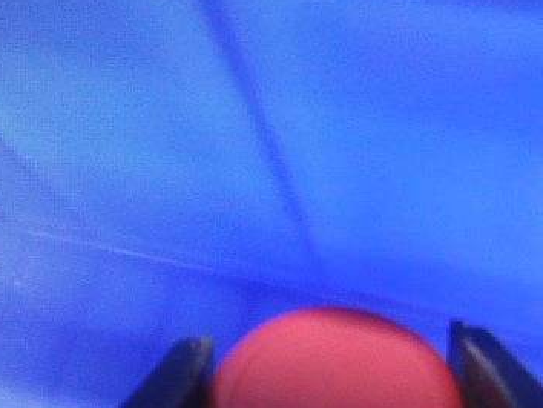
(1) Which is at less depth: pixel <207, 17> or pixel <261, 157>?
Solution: Pixel <207, 17>.
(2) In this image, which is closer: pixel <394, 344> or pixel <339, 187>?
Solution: Pixel <394, 344>.
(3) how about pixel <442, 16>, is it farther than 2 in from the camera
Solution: Yes.
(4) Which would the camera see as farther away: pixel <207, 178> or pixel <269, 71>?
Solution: Pixel <207, 178>.
